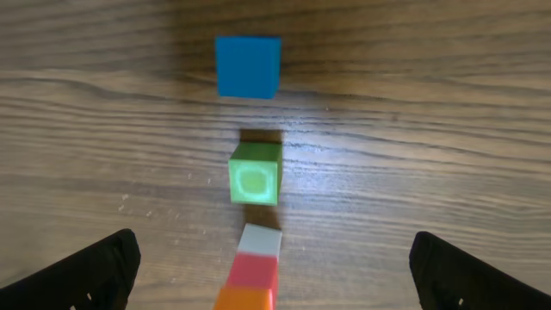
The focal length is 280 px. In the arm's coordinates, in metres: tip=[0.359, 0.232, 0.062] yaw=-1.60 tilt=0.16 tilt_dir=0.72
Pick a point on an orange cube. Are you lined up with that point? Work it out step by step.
Orange cube: at (236, 294)
Going straight down, the gripper lands at: (291, 161)
Gap right in the image ≈ -0.022 m
Gap up in the image ≈ -0.053 m
Image right, in the arm's axes = (cos(yaw), sin(yaw)) = (cos(-1.60), sin(-1.60)) = (-0.029, -1.000)
Image up, in the arm's axes = (-sin(yaw), cos(yaw)) = (1.000, -0.029)
Move = gap right * image right + gap up * image up = -0.022 * (-0.029, -1.000) + (-0.053) * (1.000, -0.029) = (-0.052, 0.024) m
Goal = tip + move = (0.359, 0.232) + (-0.052, 0.024) = (0.307, 0.256) m
Distance to move = sqrt((-0.052)^2 + 0.024^2) = 0.057 m
Lined up (within 0.02 m)? 0.057 >= 0.02, so no
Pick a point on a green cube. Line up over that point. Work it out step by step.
Green cube: at (256, 158)
Going straight down, the gripper lands at: (291, 161)
Gap right in the image ≈ -0.017 m
Gap up in the image ≈ 0.009 m
Image right, in the arm's axes = (cos(yaw), sin(yaw)) = (cos(-1.60), sin(-1.60)) = (-0.029, -1.000)
Image up, in the arm's axes = (-sin(yaw), cos(yaw)) = (1.000, -0.029)
Move = gap right * image right + gap up * image up = -0.017 * (-0.029, -1.000) + 0.009 * (1.000, -0.029) = (0.009, 0.017) m
Goal = tip + move = (0.359, 0.232) + (0.009, 0.017) = (0.368, 0.249) m
Distance to move = sqrt(0.009^2 + 0.017^2) = 0.019 m
Lined up before the move (within 0.02 m)? 0.019 < 0.02, so yes
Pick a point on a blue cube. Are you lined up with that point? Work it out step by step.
Blue cube: at (247, 54)
Going straight down, the gripper lands at: (291, 161)
Gap right in the image ≈ -0.021 m
Gap up in the image ≈ 0.061 m
Image right, in the arm's axes = (cos(yaw), sin(yaw)) = (cos(-1.60), sin(-1.60)) = (-0.029, -1.000)
Image up, in the arm's axes = (-sin(yaw), cos(yaw)) = (1.000, -0.029)
Move = gap right * image right + gap up * image up = -0.021 * (-0.029, -1.000) + 0.061 * (1.000, -0.029) = (0.062, 0.019) m
Goal = tip + move = (0.359, 0.232) + (0.062, 0.019) = (0.421, 0.251) m
Distance to move = sqrt(0.062^2 + 0.019^2) = 0.065 m
Lined up (within 0.02 m)? 0.065 >= 0.02, so no
